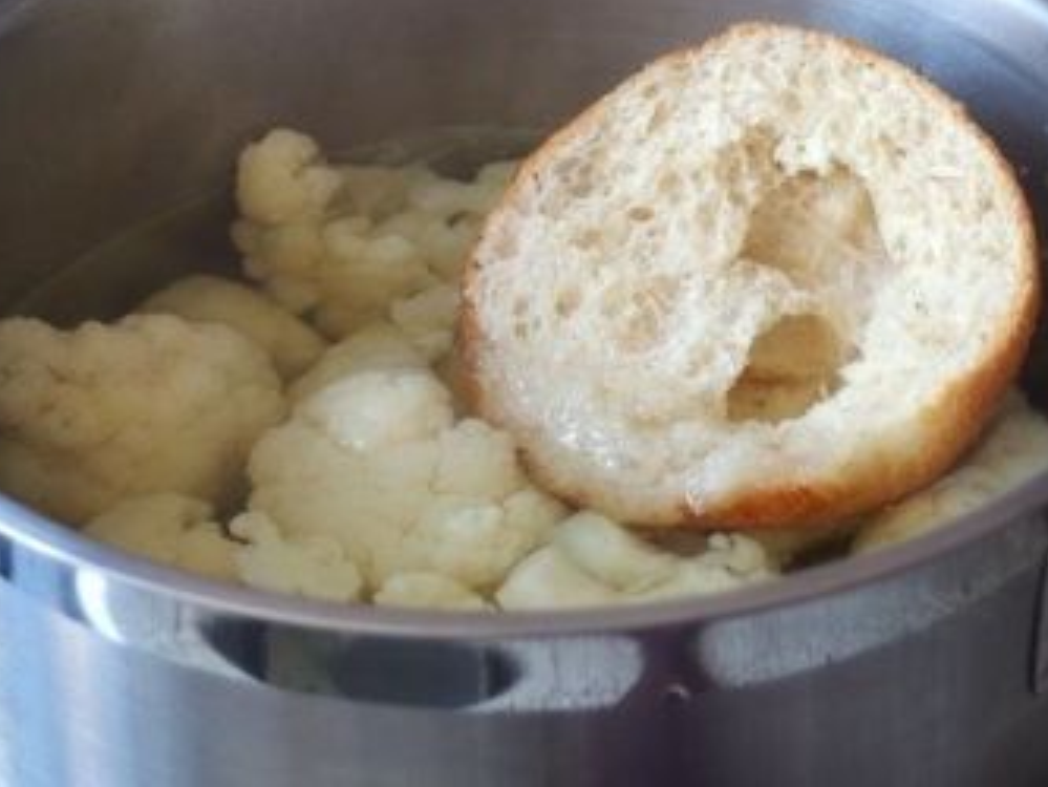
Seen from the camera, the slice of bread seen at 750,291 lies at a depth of 56.1 centimeters.
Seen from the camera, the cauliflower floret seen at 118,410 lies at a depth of 54.7 centimeters.
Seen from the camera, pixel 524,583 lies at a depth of 50.8 centimeters.
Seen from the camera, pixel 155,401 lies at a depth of 55.1 centimeters.
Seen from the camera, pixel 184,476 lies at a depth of 54.7 centimeters.
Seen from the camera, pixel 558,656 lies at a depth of 45.1 centimeters.
